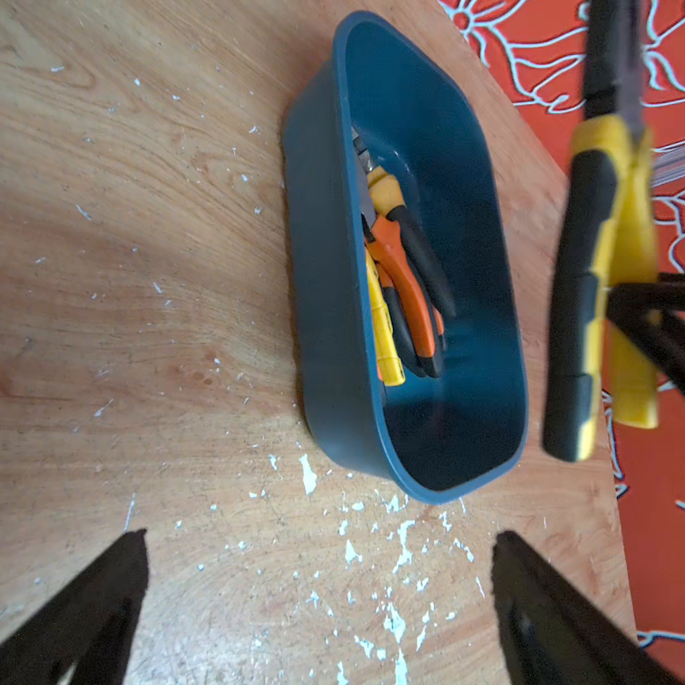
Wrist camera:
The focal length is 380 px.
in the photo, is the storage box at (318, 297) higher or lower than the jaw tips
In the photo, the storage box at (318, 297) appears higher than the jaw tips.
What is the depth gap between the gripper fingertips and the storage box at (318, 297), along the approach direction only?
Estimated 0.125 metres.
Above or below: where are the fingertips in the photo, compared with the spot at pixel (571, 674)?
The fingertips appear above the spot at pixel (571, 674) in the photo.
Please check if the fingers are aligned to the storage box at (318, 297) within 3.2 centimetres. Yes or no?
Yes
